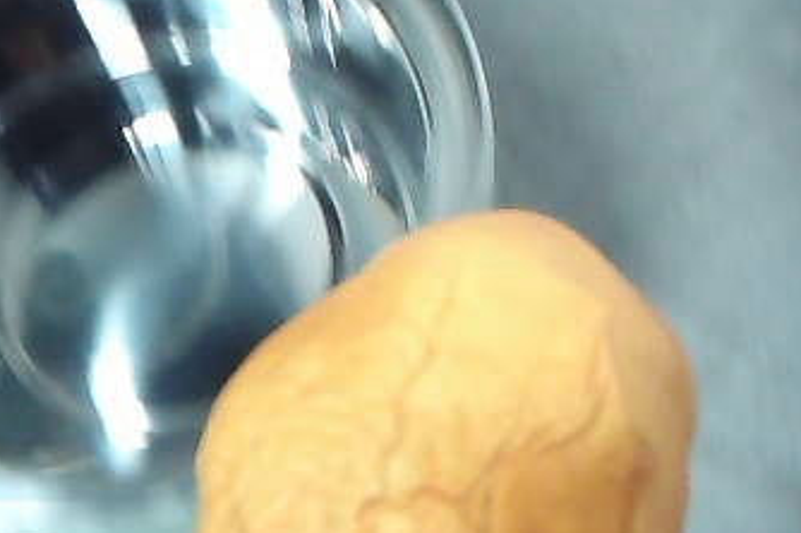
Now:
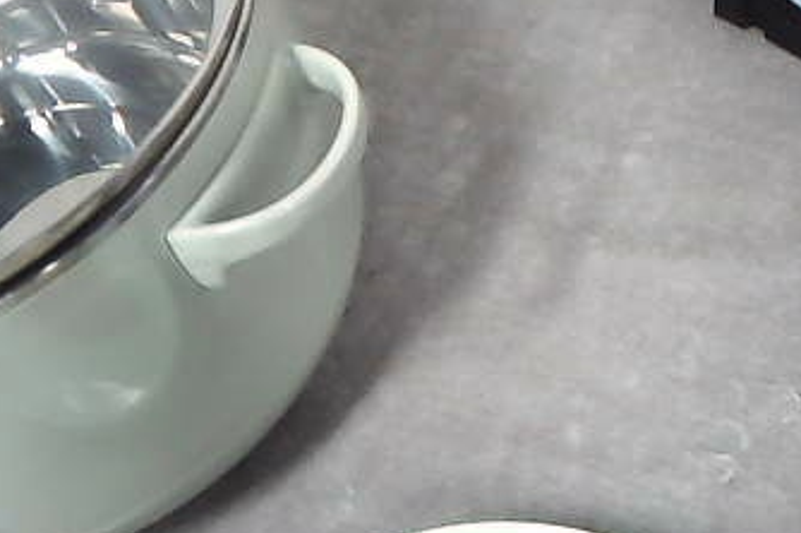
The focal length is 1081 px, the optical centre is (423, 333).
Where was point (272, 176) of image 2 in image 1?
hidden
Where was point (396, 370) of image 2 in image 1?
hidden
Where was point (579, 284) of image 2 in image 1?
hidden
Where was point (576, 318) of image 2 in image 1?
hidden
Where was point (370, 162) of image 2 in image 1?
hidden
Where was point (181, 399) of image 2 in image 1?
out of view
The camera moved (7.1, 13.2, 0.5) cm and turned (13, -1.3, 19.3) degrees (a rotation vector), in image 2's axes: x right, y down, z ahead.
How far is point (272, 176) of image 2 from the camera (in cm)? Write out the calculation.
Same point in image 1: hidden, so can't triangulate
Depth by eye ≈ 30.4 cm
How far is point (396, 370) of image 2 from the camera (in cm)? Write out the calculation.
Same point in image 1: hidden, so can't triangulate
Depth by eye ≈ 38.9 cm
